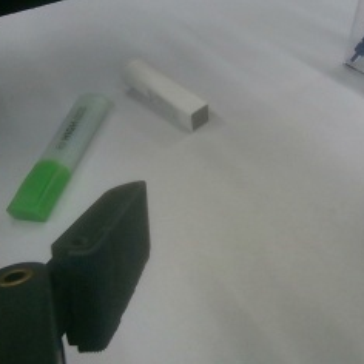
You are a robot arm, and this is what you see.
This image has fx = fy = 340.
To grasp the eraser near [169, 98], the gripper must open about 2.4 centimeters.
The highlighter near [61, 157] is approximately 2.4 centimeters in width.
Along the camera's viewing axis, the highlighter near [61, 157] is 23.6 centimeters out.
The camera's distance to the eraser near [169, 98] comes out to 26.1 centimeters.
